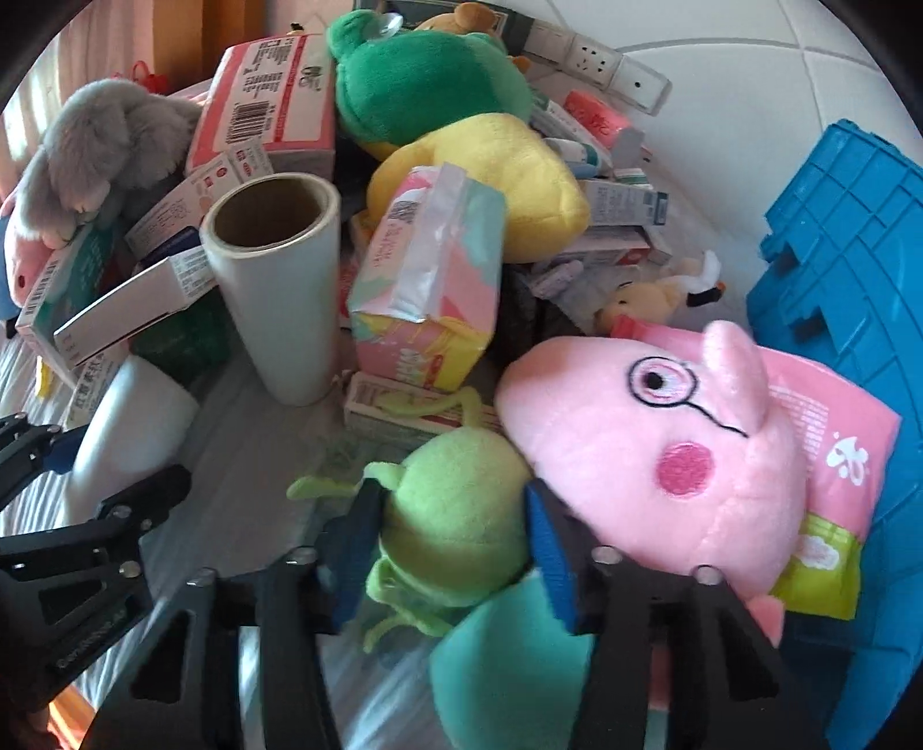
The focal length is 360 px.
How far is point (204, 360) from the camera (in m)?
0.141
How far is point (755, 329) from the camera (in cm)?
28.8
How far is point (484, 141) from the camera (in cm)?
12.5
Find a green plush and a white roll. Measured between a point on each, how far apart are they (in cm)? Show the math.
Green plush: at (453, 543), depth: about 9.6 cm
White roll: at (254, 222), depth: about 9.2 cm
Offset across the image: about 11.7 cm
Depth offset = 9.6 - 9.2 = 0.4 cm
Total distance = sqrt(offset across the image^2 + depth offset^2) = sqrt(11.7^2 + 0.4^2) = 11.7 cm
